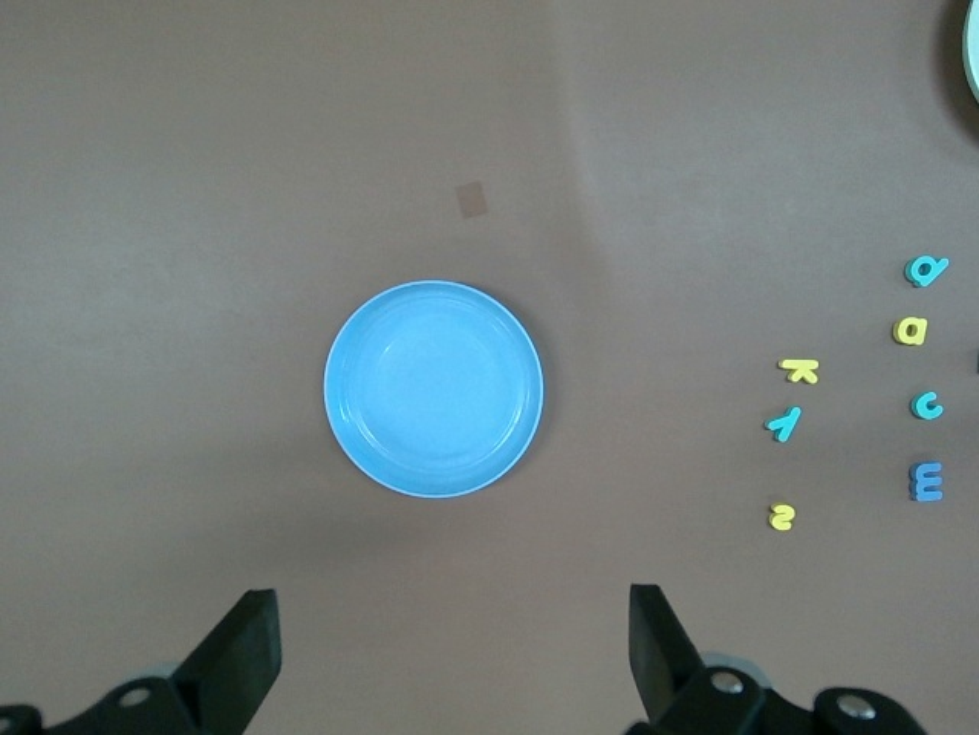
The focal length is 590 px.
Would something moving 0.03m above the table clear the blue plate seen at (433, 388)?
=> Yes
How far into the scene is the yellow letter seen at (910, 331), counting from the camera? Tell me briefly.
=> About 0.54m.
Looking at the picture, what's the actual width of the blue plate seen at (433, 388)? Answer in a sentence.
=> I'd say 0.20m.
